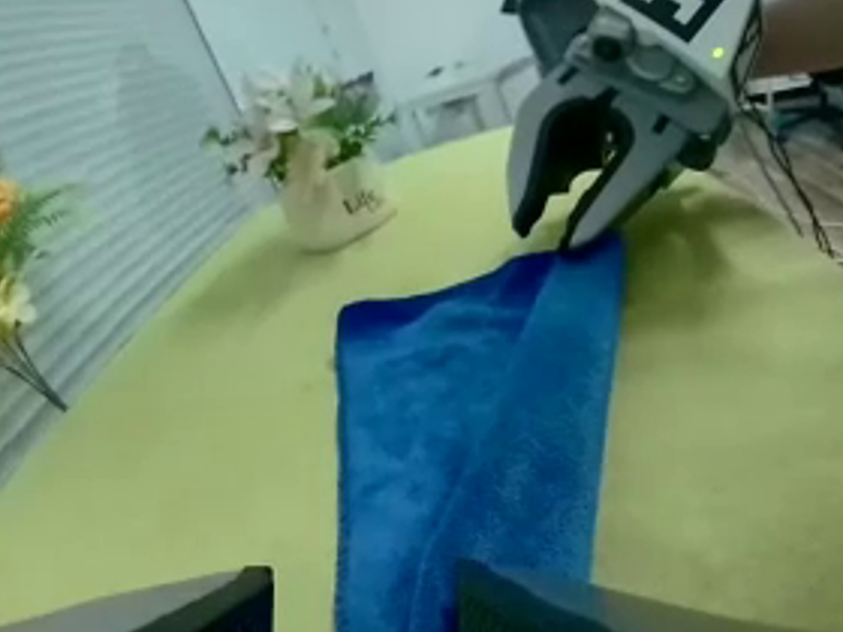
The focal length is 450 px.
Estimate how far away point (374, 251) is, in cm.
41.6
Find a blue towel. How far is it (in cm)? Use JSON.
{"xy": [474, 392], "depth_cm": 21.3}
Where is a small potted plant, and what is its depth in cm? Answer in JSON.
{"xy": [305, 136], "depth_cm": 38.4}
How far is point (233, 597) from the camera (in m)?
0.079
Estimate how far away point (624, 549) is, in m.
0.127
